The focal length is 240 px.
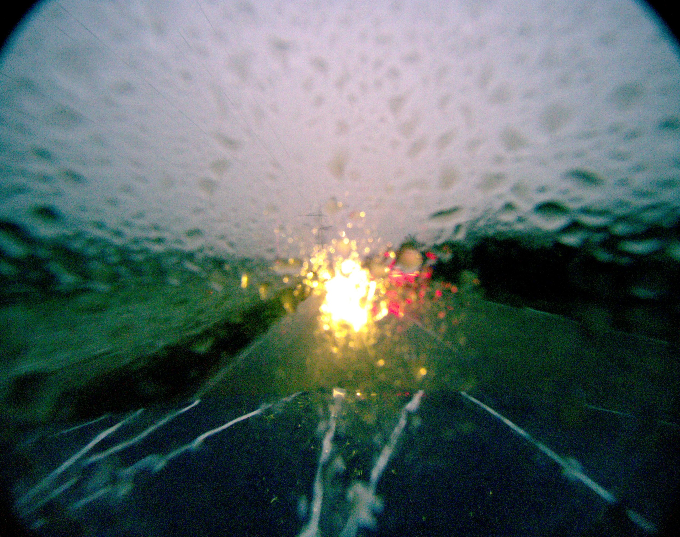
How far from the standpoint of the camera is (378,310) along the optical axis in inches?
364

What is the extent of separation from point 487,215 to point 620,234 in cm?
1670

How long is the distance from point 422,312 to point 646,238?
12.2 meters

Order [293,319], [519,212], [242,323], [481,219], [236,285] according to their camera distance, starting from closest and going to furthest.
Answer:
[242,323] < [293,319] < [519,212] < [481,219] < [236,285]

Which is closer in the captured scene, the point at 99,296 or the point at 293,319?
the point at 293,319

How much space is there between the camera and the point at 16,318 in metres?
24.2

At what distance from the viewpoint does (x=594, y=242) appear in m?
11.0

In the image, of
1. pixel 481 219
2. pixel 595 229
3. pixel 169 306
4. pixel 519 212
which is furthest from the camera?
pixel 169 306

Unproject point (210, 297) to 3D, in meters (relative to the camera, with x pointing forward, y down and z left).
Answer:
(39.52, 4.40, 21.63)

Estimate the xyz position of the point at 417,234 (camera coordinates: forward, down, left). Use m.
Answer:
(48.60, -7.49, -15.50)

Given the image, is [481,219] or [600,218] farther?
[481,219]

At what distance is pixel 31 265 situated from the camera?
44599mm

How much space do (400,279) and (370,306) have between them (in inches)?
131

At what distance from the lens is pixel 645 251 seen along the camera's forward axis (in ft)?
35.2

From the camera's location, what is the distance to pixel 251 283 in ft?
241

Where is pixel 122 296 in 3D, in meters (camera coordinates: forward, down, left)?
(42.35, 4.41, 38.89)

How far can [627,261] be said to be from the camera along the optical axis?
35.5 feet

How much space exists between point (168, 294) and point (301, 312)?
1825 inches

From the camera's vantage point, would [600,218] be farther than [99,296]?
No

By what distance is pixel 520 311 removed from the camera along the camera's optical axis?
8276 millimetres

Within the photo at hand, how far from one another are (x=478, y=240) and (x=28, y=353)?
32864 millimetres

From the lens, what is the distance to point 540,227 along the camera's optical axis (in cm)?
1399

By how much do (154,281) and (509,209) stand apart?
97.7 metres
